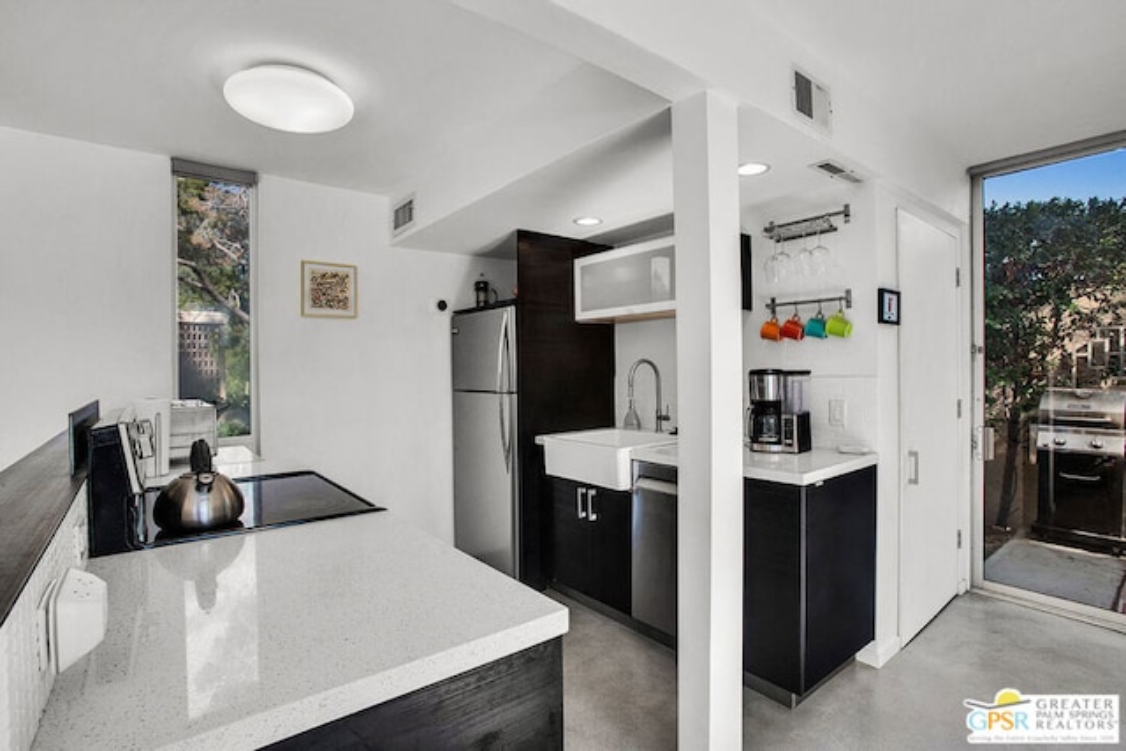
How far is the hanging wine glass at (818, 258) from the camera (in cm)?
247.7
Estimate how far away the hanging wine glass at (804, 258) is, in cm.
249.4
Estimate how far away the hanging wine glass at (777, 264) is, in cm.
259.8
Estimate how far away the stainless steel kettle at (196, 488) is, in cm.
142.8
